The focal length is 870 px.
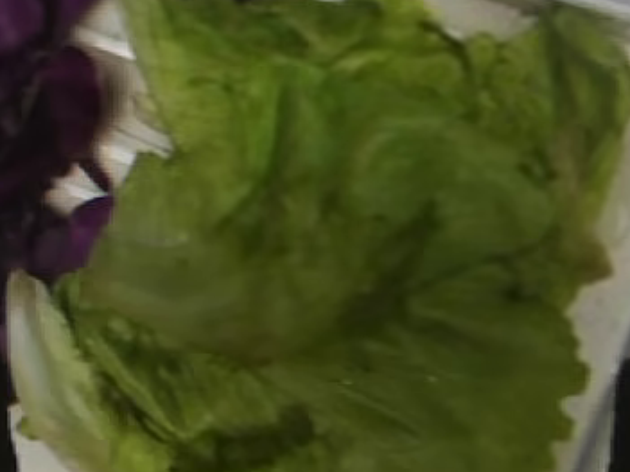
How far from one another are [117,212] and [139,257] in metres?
0.010

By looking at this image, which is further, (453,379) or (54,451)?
(54,451)

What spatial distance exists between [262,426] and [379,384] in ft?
0.116

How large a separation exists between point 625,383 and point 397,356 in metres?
0.050

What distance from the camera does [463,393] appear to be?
15.8cm

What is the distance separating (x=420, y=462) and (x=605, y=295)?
5.3 centimetres

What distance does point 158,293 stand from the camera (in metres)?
0.167

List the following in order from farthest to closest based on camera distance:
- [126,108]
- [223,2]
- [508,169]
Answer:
[126,108] > [223,2] > [508,169]

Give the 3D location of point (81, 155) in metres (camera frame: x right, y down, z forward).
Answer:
(-0.050, -0.017, 0.187)

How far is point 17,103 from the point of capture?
0.178m

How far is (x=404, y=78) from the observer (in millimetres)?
164

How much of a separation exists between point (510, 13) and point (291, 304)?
6.9cm

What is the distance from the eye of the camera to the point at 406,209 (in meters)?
0.147

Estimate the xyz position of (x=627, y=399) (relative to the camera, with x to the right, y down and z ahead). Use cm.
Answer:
(4.0, 2.1, 11.4)

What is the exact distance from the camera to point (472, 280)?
0.491 ft

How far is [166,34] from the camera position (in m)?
0.161

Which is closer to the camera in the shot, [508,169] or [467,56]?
[508,169]

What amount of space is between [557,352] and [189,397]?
0.078m

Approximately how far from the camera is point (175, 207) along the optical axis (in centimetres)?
15.9

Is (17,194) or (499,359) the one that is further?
(17,194)

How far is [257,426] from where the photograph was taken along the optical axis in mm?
185

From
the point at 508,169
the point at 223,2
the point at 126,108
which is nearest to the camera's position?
the point at 508,169

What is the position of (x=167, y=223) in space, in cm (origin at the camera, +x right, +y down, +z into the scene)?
(-2.7, -0.2, 16.1)
